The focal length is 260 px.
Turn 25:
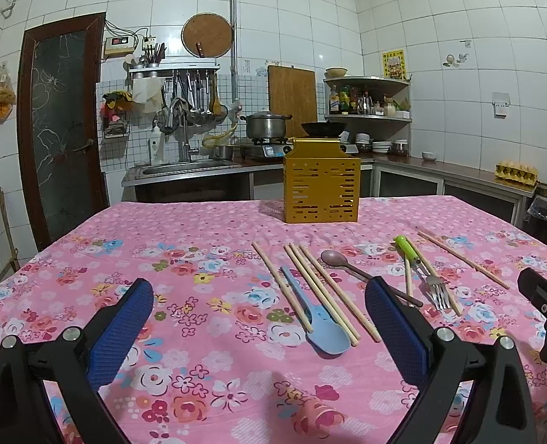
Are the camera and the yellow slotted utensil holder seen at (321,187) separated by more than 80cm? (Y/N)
N.
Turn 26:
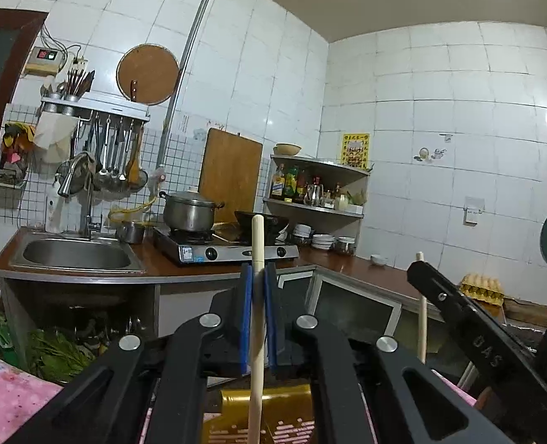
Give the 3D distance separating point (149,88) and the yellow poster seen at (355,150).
Close to 154.9cm.
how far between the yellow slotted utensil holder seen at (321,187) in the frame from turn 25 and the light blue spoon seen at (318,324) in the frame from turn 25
That's roughly 31.4cm.
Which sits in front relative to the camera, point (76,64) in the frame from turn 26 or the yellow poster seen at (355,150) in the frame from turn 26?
Closer: point (76,64) in the frame from turn 26
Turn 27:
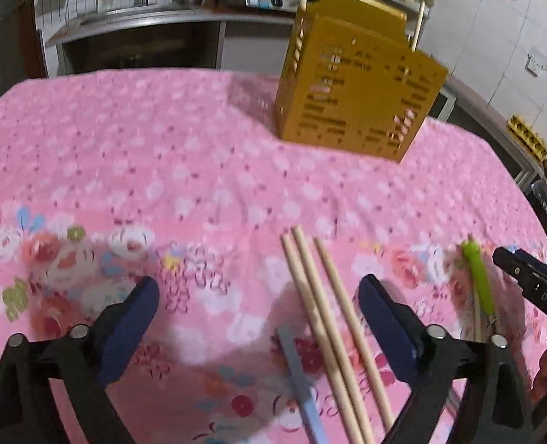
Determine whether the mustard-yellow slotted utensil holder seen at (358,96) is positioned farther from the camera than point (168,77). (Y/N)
N.
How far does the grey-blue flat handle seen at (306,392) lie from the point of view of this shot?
Maybe 11.7cm.
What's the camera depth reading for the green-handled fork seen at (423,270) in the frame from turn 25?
The camera is 31.6cm from the green-handled fork seen at (423,270) in the frame from turn 25.
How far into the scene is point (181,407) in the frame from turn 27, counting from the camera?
It's about 9.9cm away.
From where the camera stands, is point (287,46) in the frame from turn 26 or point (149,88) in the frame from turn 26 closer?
Point (149,88) in the frame from turn 26 is closest.
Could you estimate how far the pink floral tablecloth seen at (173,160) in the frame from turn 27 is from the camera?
Estimated at 19.8cm.
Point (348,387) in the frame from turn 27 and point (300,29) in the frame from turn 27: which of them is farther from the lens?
Looks like point (300,29) in the frame from turn 27.
